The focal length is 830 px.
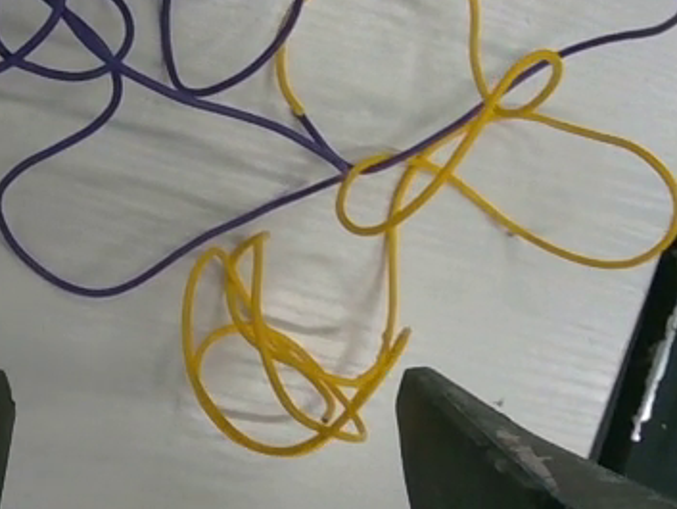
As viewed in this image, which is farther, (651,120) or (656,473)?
(656,473)

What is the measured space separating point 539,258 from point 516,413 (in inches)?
1.70

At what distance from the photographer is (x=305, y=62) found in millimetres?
198

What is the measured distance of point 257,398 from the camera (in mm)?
209

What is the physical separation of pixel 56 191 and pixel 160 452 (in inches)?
2.76

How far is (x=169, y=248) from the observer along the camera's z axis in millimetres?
195

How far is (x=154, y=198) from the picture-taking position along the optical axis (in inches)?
7.53

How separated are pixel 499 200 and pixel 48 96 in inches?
4.53

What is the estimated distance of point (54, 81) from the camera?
179 millimetres

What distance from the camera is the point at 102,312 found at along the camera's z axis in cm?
19.2

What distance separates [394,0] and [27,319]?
115mm

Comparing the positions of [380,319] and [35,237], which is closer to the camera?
[35,237]

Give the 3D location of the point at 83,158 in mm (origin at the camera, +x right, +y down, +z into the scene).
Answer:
(-59, -22, 184)

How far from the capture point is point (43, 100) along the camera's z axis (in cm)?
17.9

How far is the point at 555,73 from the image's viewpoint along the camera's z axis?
21.9 centimetres

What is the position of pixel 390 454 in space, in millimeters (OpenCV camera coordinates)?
(13, 53, 224)

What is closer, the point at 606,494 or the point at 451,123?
the point at 606,494
